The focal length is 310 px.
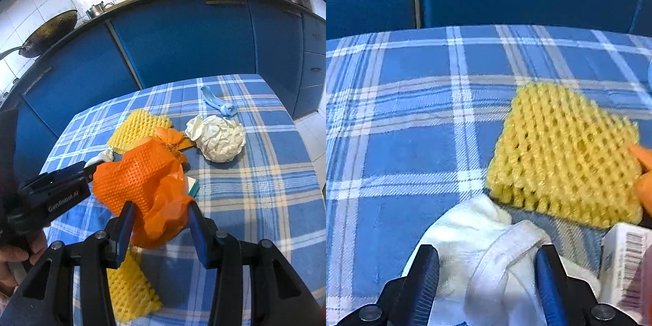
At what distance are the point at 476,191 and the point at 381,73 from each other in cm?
13.1

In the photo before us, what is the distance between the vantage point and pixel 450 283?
112 mm

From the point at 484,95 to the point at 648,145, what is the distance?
0.397 feet

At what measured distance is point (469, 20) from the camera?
1.352 feet

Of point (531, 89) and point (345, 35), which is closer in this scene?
point (531, 89)

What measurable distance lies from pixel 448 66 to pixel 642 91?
0.543 ft

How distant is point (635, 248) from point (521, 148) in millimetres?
75

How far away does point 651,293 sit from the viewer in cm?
11.5

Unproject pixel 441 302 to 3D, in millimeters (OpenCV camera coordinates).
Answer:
(-19, 54, 112)

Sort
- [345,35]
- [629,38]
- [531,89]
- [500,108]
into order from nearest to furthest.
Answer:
[531,89], [500,108], [629,38], [345,35]

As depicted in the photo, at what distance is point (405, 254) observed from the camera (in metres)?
0.14

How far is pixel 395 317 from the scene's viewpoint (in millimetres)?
77

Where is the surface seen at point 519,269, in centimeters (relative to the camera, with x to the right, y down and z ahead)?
(1.1, 3.9, 10.9)

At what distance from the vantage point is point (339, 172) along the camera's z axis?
16.9 cm

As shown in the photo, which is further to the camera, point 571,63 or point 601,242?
point 571,63

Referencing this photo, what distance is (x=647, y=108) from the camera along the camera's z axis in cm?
22.5

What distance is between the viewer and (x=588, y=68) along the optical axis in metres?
0.26

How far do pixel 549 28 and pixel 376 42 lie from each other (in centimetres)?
17.2

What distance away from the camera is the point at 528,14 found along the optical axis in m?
0.45

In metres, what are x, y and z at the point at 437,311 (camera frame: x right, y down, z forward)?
(-0.020, 0.059, 0.112)

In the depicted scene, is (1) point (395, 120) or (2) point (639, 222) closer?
(2) point (639, 222)

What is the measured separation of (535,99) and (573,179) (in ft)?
0.18

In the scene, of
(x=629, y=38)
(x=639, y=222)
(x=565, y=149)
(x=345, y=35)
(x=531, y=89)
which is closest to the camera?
(x=639, y=222)
